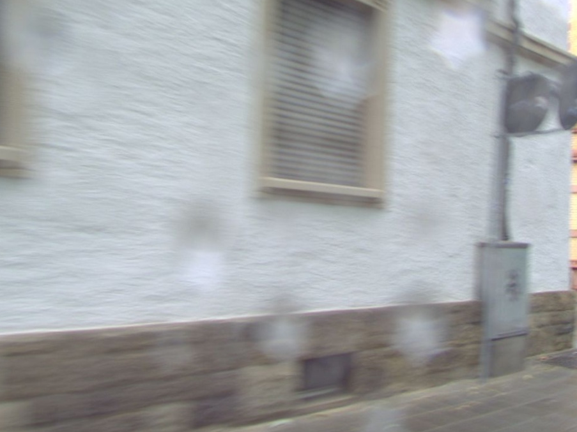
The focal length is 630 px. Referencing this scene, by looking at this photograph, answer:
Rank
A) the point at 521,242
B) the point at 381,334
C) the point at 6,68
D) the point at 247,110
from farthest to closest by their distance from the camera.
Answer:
the point at 521,242 > the point at 381,334 > the point at 247,110 > the point at 6,68

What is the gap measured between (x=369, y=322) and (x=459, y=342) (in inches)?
53.0

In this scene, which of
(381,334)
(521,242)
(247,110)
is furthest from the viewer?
(521,242)

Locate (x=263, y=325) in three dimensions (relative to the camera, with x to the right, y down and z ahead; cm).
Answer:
(-18, 76, 450)

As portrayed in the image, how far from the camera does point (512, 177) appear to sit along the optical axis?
25.3ft

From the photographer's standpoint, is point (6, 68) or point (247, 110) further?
point (247, 110)

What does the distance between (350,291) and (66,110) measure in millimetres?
2697

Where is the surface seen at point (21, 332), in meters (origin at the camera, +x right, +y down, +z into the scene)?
(-1.50, 0.63, 3.50)

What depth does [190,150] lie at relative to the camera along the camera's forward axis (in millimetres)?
4295

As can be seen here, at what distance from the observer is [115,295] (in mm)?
3899

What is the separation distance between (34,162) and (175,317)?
4.34 ft

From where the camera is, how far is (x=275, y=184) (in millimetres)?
4705

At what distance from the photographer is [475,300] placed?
650 cm

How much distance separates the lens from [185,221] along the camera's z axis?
14.0 ft

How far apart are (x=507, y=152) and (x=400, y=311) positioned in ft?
9.47

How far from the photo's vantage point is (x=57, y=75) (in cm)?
366

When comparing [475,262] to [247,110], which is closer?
[247,110]

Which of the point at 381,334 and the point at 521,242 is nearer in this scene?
the point at 381,334

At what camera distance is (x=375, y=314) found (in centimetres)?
543

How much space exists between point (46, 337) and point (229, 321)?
131 centimetres

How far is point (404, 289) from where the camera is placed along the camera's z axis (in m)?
5.80

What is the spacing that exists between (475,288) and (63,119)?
450 centimetres

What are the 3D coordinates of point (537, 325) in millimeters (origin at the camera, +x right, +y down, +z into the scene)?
(3083, 1317, 7911)
